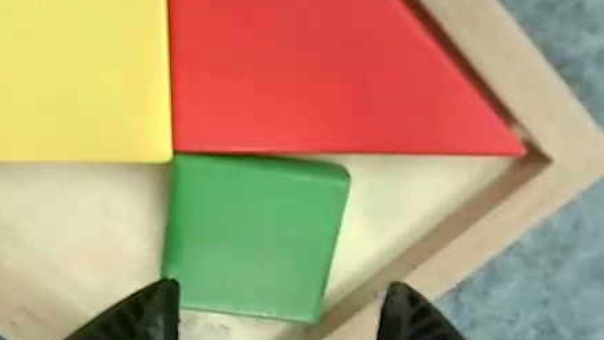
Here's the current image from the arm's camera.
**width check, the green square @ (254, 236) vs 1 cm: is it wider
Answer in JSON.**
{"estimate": true}

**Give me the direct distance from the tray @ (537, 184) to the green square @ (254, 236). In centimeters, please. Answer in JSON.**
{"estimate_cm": 5.6}

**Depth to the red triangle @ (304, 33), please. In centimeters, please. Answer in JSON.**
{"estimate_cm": 11.1}

